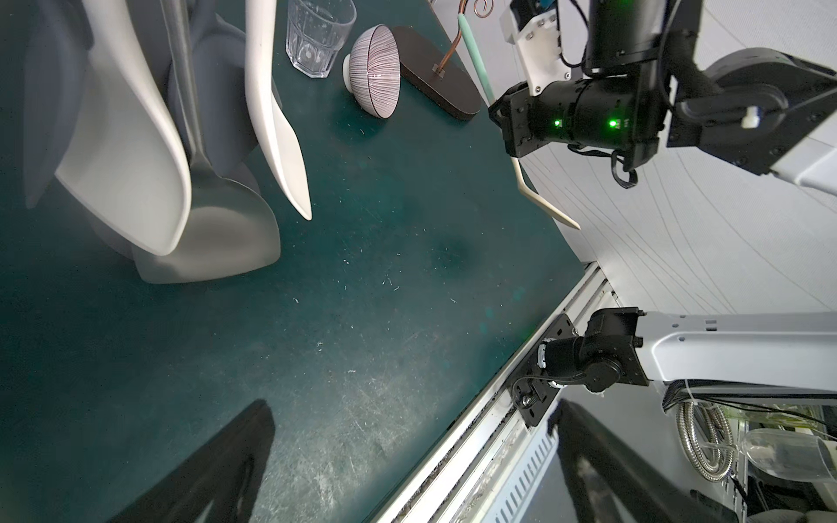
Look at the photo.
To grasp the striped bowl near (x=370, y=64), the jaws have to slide left.
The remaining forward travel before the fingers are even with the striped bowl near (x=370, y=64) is 39.4 cm.
